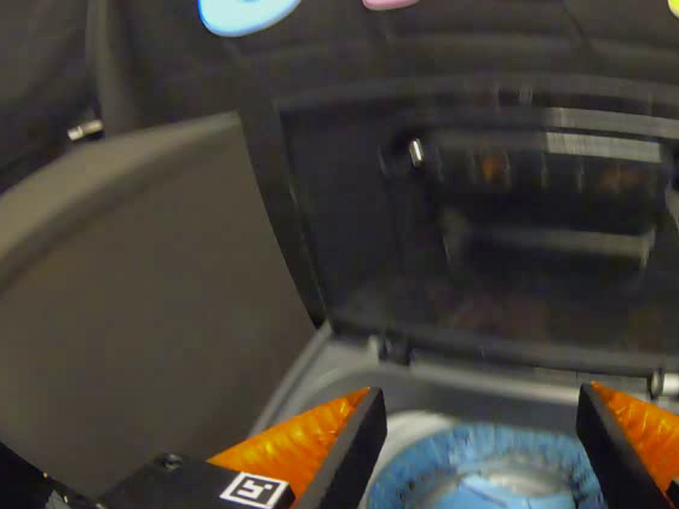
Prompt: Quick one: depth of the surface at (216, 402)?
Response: approximately 32.9cm

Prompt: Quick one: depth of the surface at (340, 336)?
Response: approximately 41.4cm

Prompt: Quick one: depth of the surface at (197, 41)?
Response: approximately 76.3cm

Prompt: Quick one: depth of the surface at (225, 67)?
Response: approximately 77.2cm

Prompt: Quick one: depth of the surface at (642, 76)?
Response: approximately 40.7cm

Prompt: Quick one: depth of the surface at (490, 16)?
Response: approximately 47.6cm

